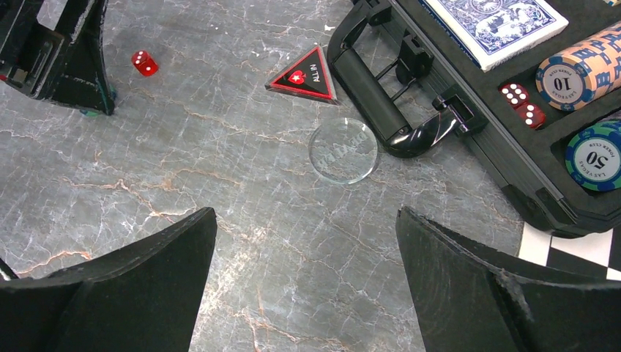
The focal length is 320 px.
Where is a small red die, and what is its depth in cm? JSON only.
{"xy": [514, 92], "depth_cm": 21.6}
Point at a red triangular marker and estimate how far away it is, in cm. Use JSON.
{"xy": [302, 81], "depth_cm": 28.9}
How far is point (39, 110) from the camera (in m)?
0.323
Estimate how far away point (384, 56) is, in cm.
29.5
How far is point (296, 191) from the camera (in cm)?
26.3
